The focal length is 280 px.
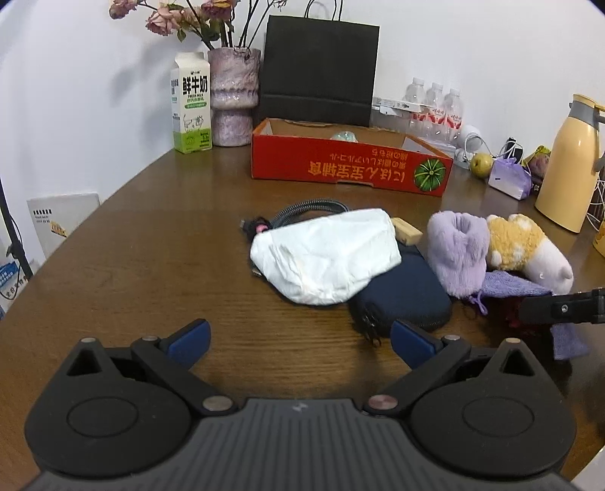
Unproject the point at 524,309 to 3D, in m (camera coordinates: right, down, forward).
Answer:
(0.158, 0.041, 0.150)

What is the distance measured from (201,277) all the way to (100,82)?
0.81 m

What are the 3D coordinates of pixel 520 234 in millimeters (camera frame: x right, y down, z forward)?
(240, -19, 239)

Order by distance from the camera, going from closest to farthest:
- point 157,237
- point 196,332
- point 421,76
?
point 196,332 < point 157,237 < point 421,76

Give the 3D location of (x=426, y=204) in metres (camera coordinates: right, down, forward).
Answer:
(0.196, -0.074, 0.406)

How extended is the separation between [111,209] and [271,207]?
226 mm

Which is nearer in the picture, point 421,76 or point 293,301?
point 293,301

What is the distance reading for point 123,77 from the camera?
0.57m

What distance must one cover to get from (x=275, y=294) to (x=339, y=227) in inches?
2.85

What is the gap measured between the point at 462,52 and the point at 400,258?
2.658ft

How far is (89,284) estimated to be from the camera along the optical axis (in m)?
0.20

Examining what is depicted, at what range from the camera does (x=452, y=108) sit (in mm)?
648

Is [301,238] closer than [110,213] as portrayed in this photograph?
Yes

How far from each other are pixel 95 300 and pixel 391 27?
84.7 centimetres

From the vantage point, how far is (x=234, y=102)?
1.811 ft

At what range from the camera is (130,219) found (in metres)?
0.30

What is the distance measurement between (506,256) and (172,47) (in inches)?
33.37

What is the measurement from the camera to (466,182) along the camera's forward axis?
56.6 cm

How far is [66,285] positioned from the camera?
194 millimetres

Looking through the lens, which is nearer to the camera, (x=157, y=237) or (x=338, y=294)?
(x=338, y=294)

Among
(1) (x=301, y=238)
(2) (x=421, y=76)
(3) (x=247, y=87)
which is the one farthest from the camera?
(2) (x=421, y=76)

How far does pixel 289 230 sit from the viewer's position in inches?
9.05

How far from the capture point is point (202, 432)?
0.154ft
